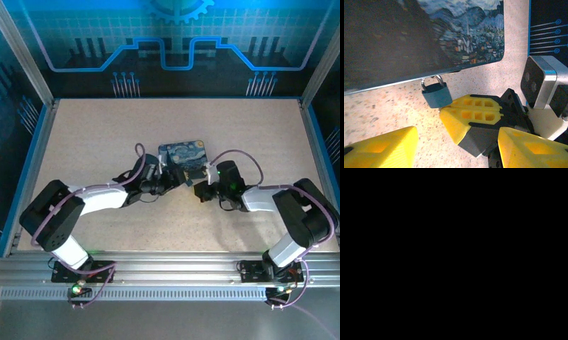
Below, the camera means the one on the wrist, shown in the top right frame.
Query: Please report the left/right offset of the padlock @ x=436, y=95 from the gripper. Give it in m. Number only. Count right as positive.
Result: -0.020
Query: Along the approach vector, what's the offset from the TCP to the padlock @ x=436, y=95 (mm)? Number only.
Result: 40
